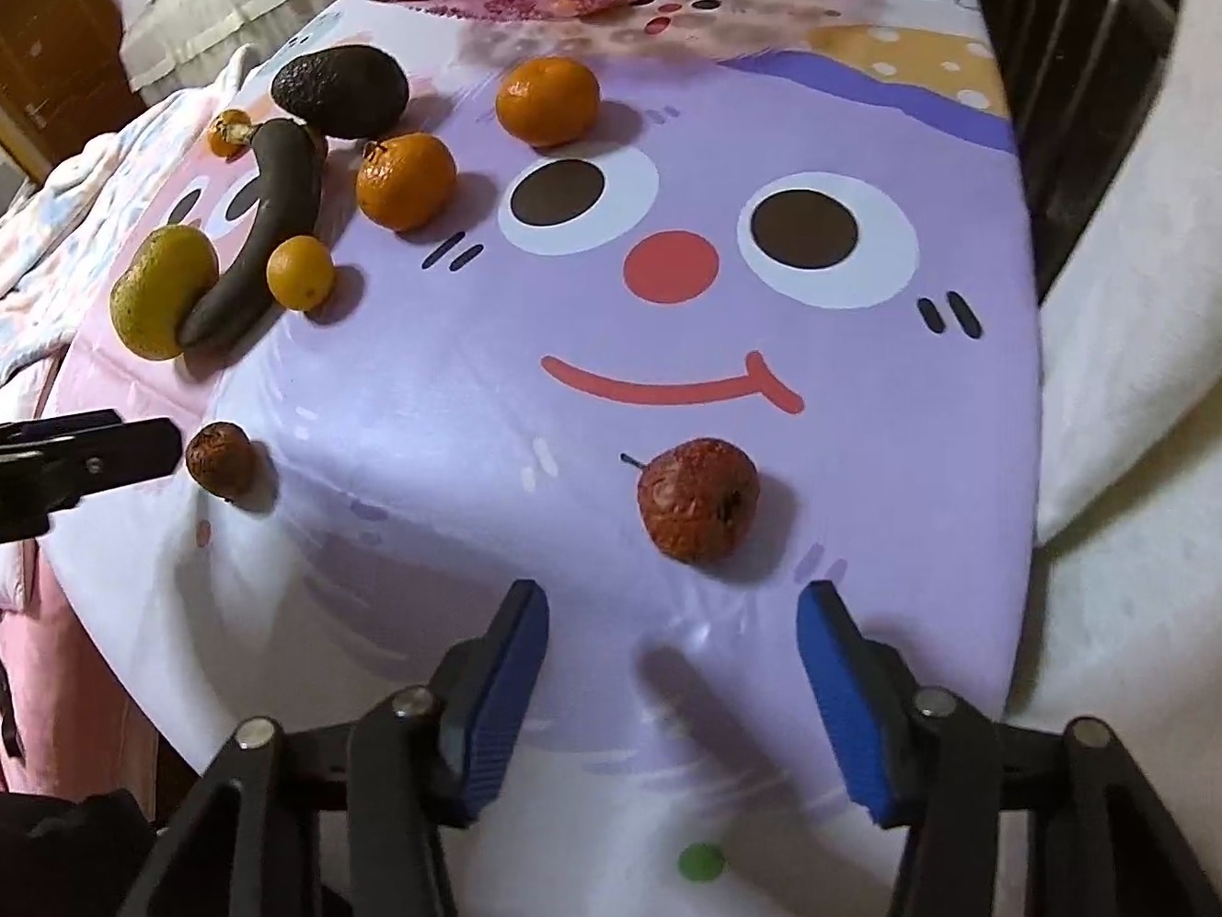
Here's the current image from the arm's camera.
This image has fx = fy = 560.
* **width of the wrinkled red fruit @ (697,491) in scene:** 3.1 cm
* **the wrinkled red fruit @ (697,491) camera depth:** 13.2 cm
